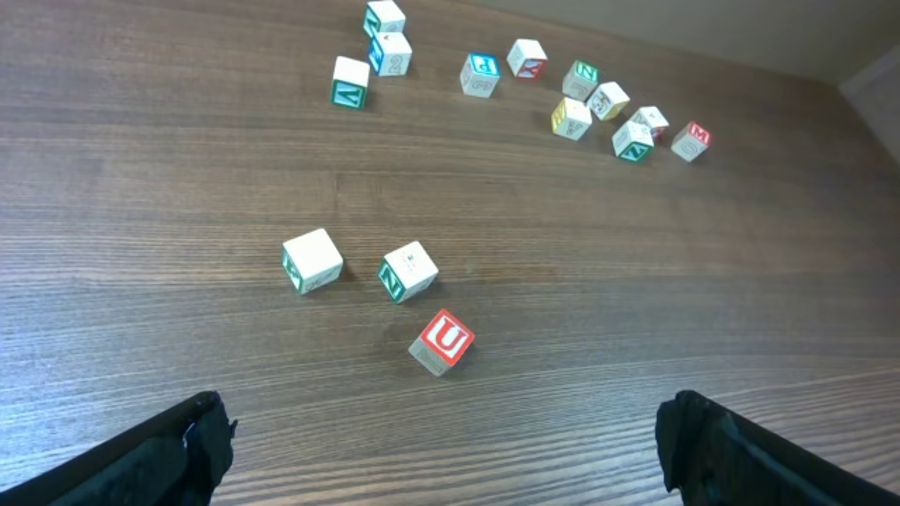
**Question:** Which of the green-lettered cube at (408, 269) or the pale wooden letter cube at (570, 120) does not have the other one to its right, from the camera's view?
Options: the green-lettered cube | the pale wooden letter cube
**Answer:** the pale wooden letter cube

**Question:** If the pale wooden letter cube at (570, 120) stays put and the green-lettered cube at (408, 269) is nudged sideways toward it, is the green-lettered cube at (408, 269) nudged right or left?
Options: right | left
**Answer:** right

